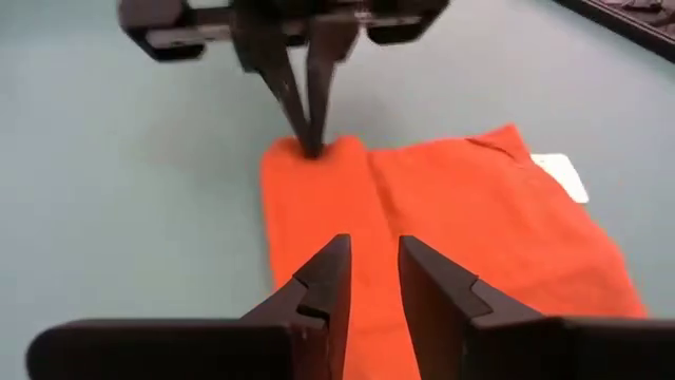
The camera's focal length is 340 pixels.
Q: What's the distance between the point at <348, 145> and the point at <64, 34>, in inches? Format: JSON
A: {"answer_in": 12.8}
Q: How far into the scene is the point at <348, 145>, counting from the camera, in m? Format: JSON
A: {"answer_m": 0.251}
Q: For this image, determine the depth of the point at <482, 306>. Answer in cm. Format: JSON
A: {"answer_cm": 6.2}
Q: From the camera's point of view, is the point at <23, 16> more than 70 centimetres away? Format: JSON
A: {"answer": false}
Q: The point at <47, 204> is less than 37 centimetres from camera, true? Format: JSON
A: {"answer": true}
